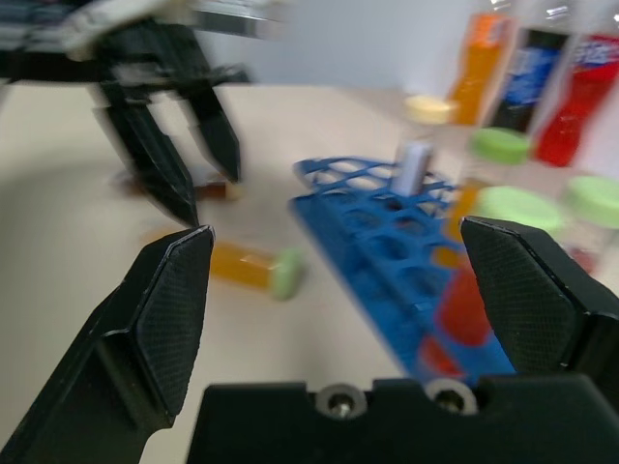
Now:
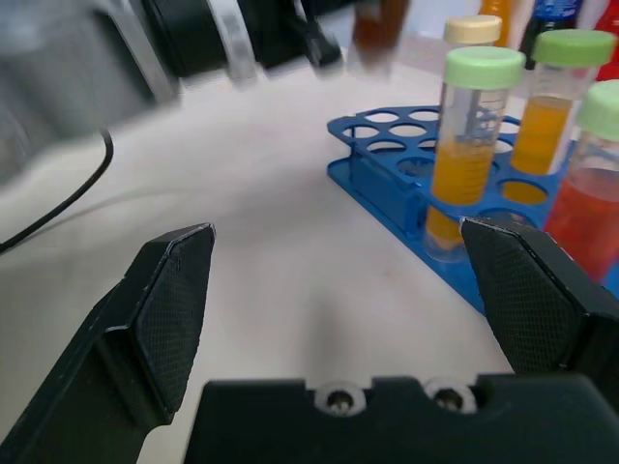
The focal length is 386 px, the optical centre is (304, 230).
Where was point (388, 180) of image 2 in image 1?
[335, 226]
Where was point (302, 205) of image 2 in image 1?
[257, 234]
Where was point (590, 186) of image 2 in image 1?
hidden
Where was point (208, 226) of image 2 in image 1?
on the gripper
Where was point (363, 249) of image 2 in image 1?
[302, 284]
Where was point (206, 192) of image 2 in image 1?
hidden
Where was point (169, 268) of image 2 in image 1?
on the gripper
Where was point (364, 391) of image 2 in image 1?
on the gripper
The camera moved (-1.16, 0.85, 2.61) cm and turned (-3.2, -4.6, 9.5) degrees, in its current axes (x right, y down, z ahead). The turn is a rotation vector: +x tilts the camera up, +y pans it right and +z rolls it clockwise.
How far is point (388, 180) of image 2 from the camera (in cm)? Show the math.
Match in image 1: (335, 226)
Lens distortion: small
With the camera's turn undone = (335, 226) rotated by (3.2, 4.6, -9.5) degrees = (364, 197)
Shift in x = 364 - 388 = -24 px
Pixels from centre = 364 - 304 = 60 px
Depth = (focal length × move right - pixels from centre × move ahead) / shift = (386 × (-1.16) - 60 × 2.61) / (-24) = (-447.76 - 156.6) / (-24) = -604.36 / (-24) = 25.2 cm
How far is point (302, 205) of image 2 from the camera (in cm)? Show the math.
Match in image 1: (257, 234)
Lens distortion: small
With the camera's turn undone = (257, 234) rotated by (3.2, 4.6, -9.5) degrees = (288, 218)
Shift in x = 288 - 302 = -14 px
Pixels from centre = 288 - 304 = -16 px
Depth = (focal length × move right - pixels from centre × move ahead) / shift = (386 × (-1.16) - (-16) × 2.61) / (-14) = (-447.76 - (-41.76)) / (-14) = -406 / (-14) = 29.0 cm
